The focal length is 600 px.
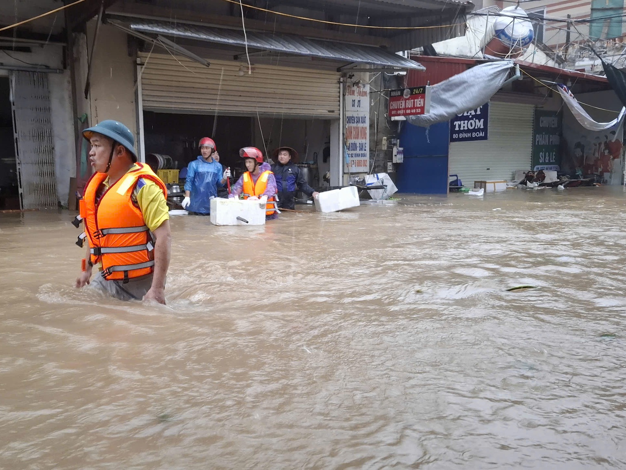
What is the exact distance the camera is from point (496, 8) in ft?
62.8

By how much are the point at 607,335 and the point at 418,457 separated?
2.05m

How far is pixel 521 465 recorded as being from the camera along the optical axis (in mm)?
2159

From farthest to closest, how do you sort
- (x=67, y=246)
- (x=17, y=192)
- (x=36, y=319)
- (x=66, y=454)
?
(x=17, y=192) > (x=67, y=246) > (x=36, y=319) > (x=66, y=454)

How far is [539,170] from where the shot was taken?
23.7 m

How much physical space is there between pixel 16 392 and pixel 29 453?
597mm

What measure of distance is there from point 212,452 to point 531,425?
1270 millimetres

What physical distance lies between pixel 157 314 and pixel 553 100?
2347 cm

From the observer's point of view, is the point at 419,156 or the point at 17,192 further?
the point at 419,156

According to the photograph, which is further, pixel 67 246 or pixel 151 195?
pixel 67 246

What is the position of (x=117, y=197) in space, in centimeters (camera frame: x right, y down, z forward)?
(-117, -23, 354)

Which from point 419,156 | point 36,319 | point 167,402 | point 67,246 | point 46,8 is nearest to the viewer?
point 167,402

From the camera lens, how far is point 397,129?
57.3ft

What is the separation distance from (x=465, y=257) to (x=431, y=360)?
352cm

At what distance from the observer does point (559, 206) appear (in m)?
13.8

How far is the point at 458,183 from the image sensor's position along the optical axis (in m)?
20.3

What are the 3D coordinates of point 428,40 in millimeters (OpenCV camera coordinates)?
(2656, -4512, 14124)

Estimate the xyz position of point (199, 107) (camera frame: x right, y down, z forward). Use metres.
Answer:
(-2.35, -2.64, 12.30)

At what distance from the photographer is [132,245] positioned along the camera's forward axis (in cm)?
368

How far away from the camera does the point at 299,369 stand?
9.94 ft

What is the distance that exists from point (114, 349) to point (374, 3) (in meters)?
11.4

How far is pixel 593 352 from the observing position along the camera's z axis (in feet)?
11.0

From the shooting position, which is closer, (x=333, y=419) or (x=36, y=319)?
(x=333, y=419)
